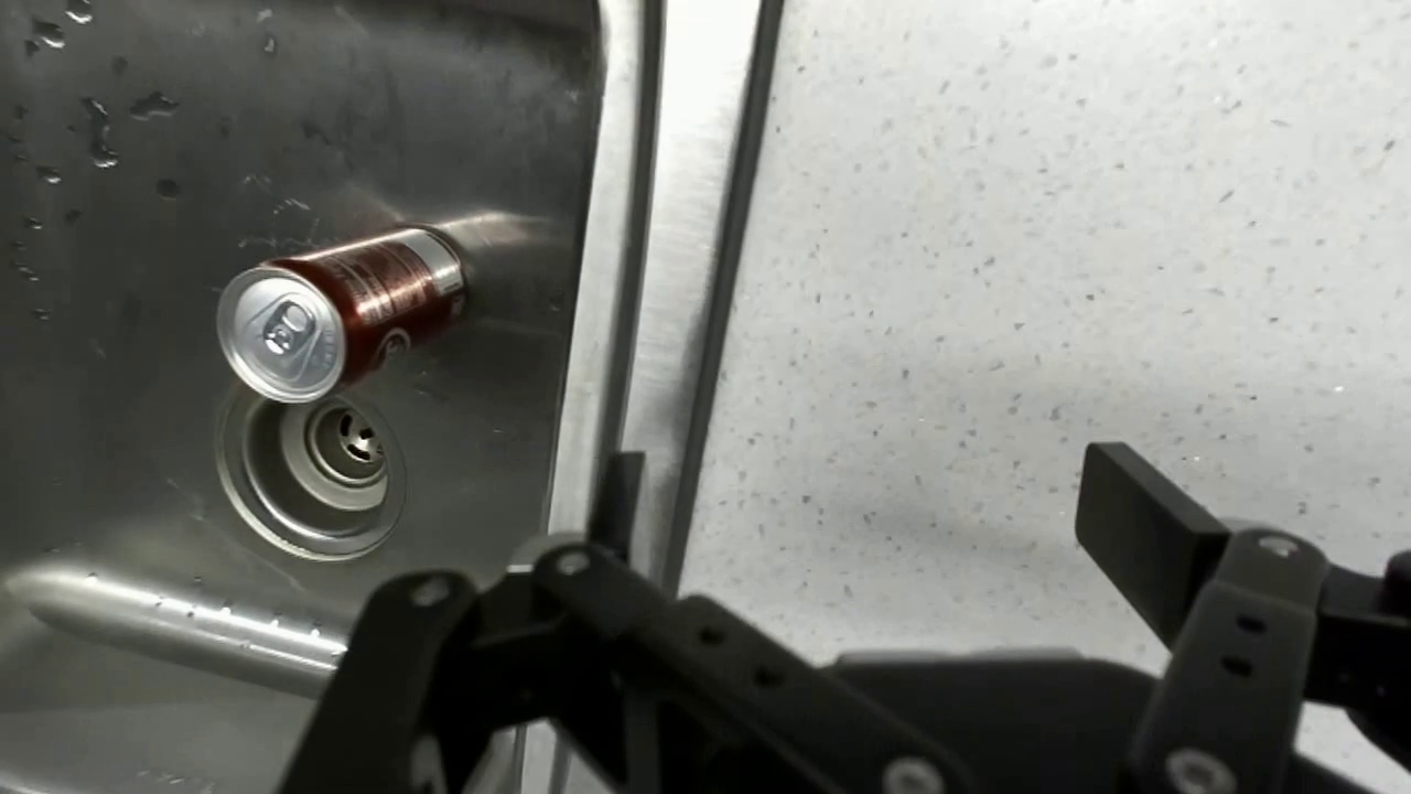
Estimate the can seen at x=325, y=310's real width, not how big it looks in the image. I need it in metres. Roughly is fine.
I'd put it at 0.05 m.
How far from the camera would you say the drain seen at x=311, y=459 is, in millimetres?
That's 471 mm.
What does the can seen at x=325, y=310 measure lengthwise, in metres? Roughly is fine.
Somewhere around 0.11 m.
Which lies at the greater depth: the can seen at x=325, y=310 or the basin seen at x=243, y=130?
The basin.
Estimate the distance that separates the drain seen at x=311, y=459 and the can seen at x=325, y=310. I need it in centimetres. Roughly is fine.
It comes to 20 cm.
